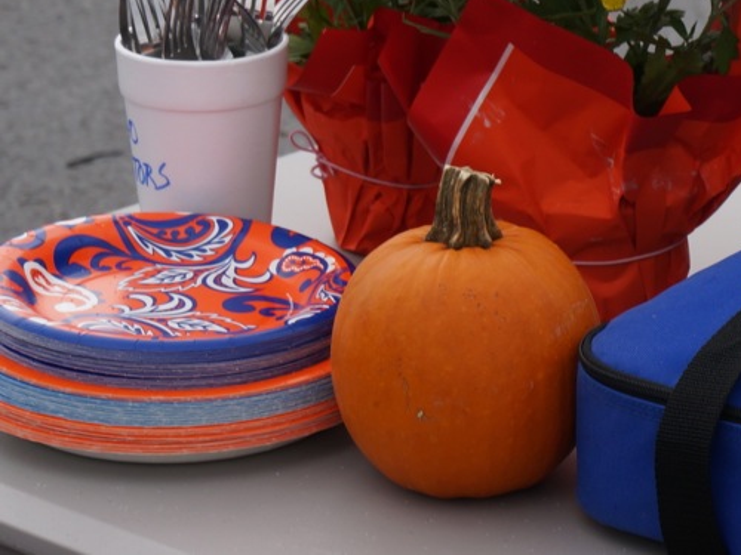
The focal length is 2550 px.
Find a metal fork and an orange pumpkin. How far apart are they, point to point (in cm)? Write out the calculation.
Metal fork: pixel (181, 12), depth ≈ 144.1 cm
Orange pumpkin: pixel (463, 351), depth ≈ 124.5 cm
Gap across the image ≈ 23.9 cm
Depth gap = 144.1 − 124.5 = 19.6 cm
Straight-line distance = √(gap across the image² + depth gap²) = √(23.9² + 19.6²) = 30.9 cm
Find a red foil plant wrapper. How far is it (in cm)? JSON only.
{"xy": [596, 144], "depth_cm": 138.9}
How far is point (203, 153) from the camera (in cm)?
146.0
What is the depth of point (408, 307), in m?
1.25
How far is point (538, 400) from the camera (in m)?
1.26
